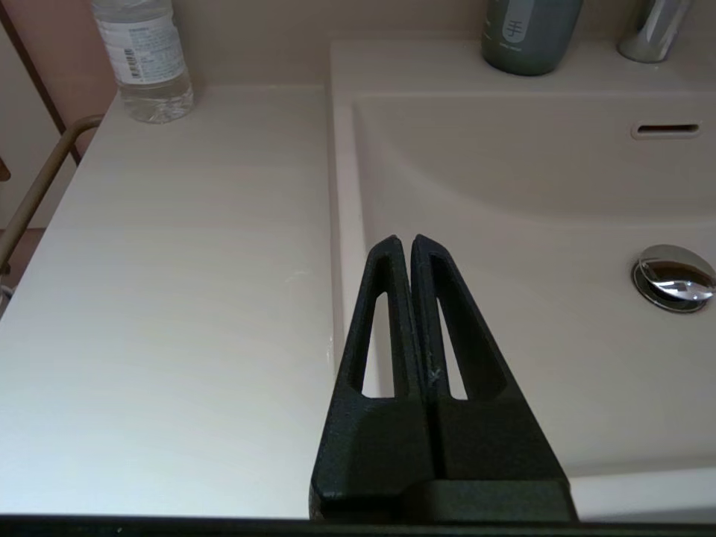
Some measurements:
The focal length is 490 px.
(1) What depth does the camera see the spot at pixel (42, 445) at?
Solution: 10.7 inches
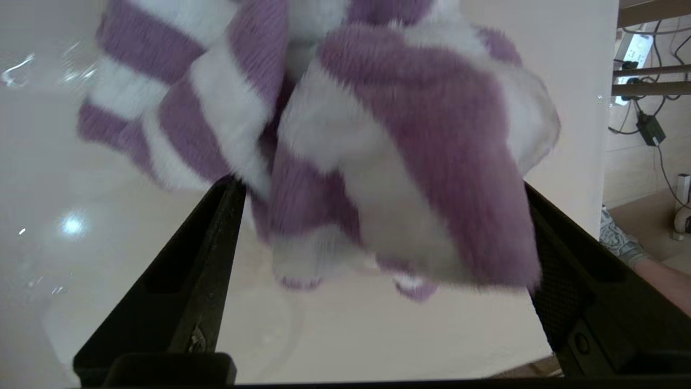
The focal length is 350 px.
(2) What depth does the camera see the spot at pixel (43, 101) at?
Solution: 6.0 inches
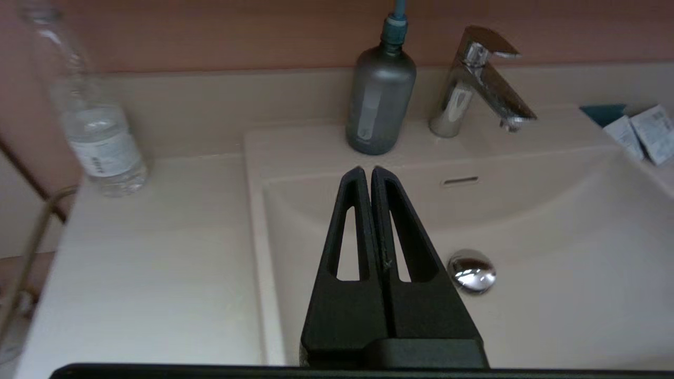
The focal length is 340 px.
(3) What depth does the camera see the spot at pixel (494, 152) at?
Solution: 20.5 inches
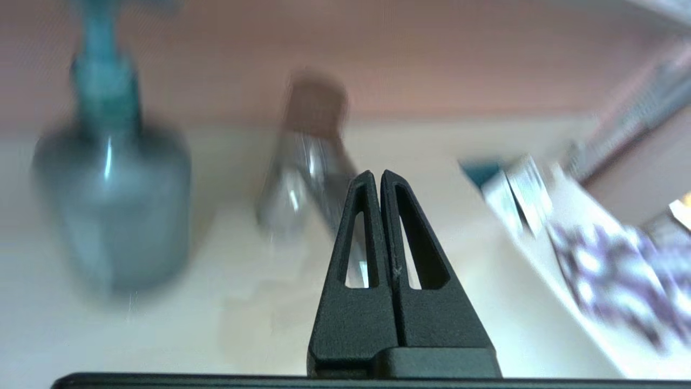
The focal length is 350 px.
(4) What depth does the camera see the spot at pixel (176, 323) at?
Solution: 11.3 inches
